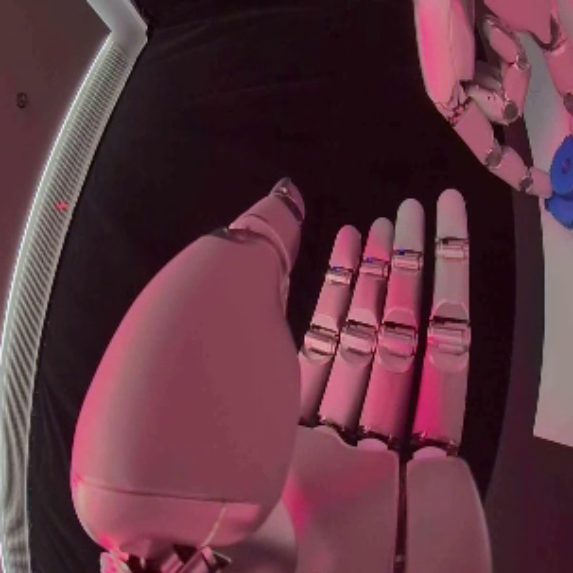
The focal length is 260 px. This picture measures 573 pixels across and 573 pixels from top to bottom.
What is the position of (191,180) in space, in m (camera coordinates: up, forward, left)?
(0.281, 0.783, 0.310)

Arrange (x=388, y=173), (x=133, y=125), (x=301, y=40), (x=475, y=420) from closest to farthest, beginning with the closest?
1. (x=475, y=420)
2. (x=388, y=173)
3. (x=301, y=40)
4. (x=133, y=125)

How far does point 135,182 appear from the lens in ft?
2.885

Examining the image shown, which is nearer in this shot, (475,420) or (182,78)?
(475,420)

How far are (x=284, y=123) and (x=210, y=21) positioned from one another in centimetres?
74.3

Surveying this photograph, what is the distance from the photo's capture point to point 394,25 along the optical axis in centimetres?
66.4

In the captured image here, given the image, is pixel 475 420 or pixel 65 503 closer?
pixel 475 420

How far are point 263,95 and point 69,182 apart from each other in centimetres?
108.5

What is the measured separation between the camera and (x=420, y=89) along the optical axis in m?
0.609

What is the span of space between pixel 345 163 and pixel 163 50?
1135 millimetres

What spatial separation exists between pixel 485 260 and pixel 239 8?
1.237 metres

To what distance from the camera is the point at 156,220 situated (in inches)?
31.63

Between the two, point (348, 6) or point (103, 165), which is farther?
point (103, 165)

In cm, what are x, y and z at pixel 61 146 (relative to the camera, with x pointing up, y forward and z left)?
(58.7, 93.9, 117.2)

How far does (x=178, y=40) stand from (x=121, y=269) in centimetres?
96.8

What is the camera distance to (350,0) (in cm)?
73.0

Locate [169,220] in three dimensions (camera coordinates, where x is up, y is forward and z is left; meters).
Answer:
(0.176, 0.784, 0.387)

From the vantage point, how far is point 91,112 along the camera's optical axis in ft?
3.364

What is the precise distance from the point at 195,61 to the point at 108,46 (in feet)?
2.527

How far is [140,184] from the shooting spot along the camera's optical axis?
0.865 metres

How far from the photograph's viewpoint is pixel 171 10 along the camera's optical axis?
3.441ft

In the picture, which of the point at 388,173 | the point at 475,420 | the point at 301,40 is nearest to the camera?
the point at 475,420

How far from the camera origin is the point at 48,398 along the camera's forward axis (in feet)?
2.838
